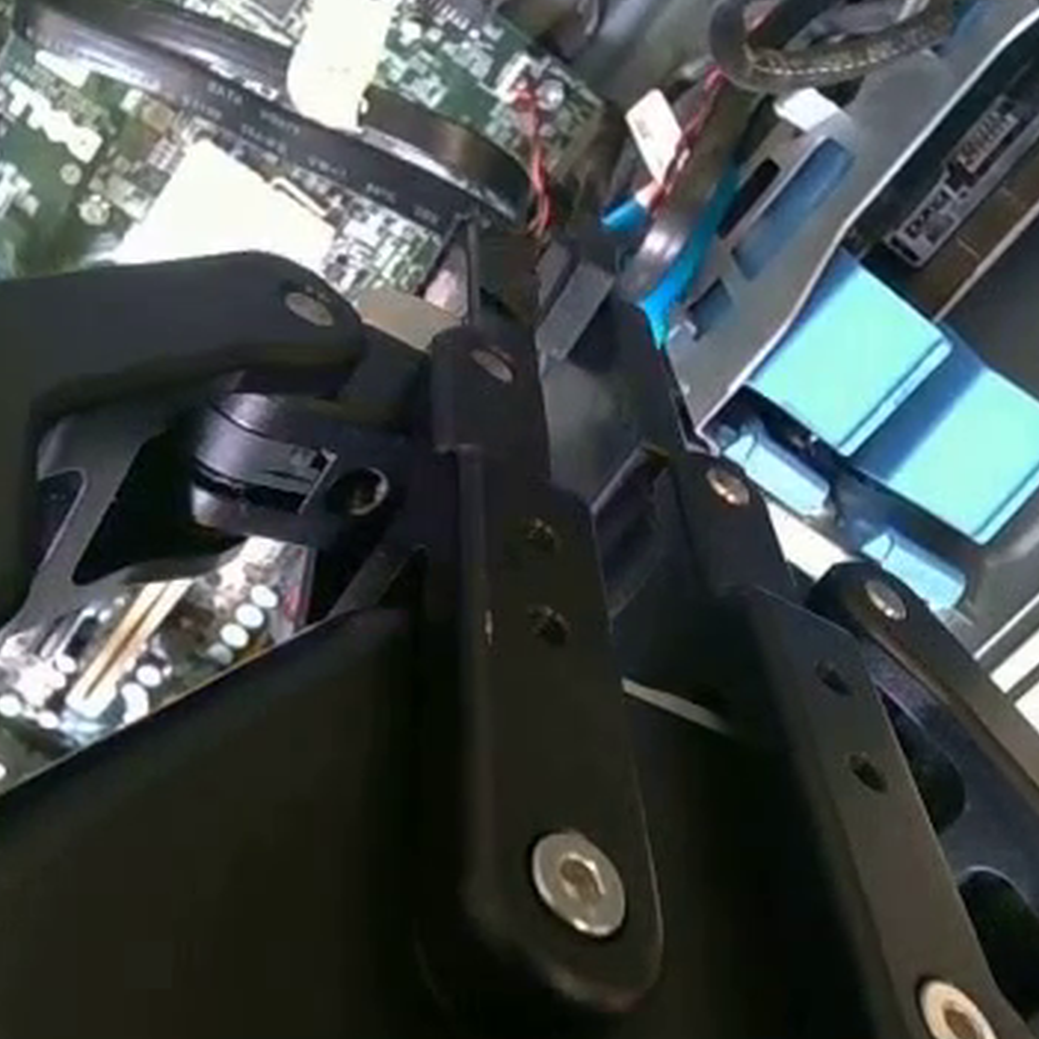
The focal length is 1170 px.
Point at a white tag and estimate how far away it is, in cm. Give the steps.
Location: (347, 25)
Endpoints: (300, 43), (376, 67)
Apparent size = sqrt((376 - 300)**2 + (67 - 43)**2) = 80 px
Physical size ~ 1.3 cm
Depth = focal length * physical size / apparent size = 1170 * 1.3 / 80 = 19.0 cm
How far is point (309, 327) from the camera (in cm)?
10.7
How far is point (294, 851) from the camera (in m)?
0.07
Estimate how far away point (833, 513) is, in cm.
21.1
